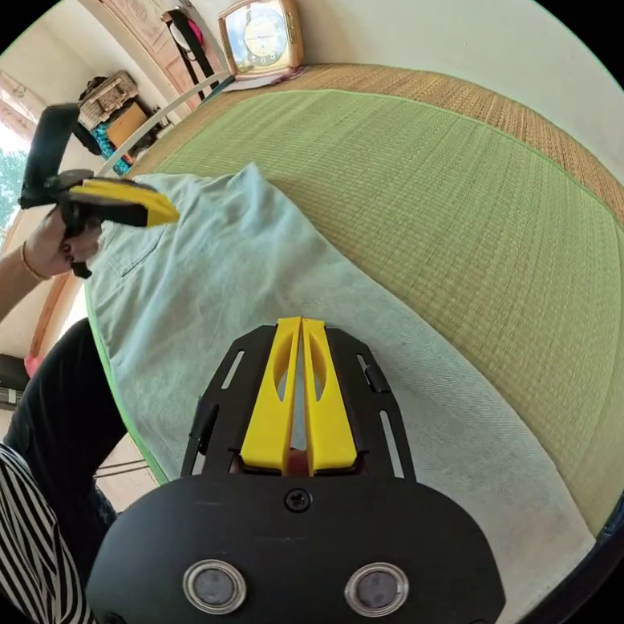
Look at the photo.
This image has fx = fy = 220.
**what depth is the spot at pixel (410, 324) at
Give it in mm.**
Its depth is about 158 millimetres.

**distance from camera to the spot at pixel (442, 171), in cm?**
22.4 centimetres from the camera.

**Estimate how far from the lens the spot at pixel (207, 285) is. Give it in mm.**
It's about 223 millimetres away.

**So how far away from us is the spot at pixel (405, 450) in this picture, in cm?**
Depth: 6.1 centimetres.

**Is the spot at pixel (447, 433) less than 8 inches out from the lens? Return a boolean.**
true

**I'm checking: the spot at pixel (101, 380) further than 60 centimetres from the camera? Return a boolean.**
false

